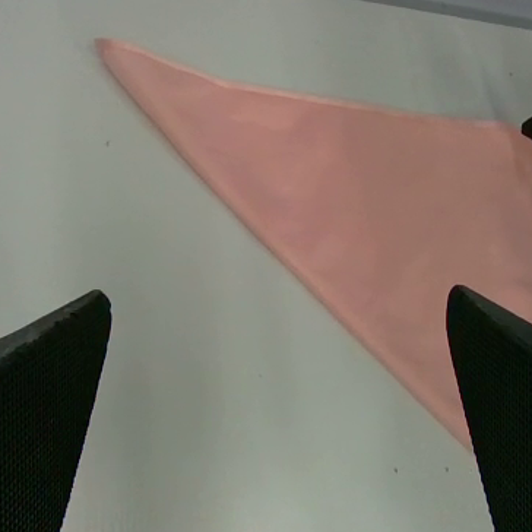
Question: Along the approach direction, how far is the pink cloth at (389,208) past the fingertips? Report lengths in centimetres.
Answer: Roughly 28.4 centimetres.

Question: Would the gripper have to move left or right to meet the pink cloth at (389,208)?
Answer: Right.

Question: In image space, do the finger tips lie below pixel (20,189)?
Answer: Yes.

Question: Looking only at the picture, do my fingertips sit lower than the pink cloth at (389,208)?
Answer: Yes.

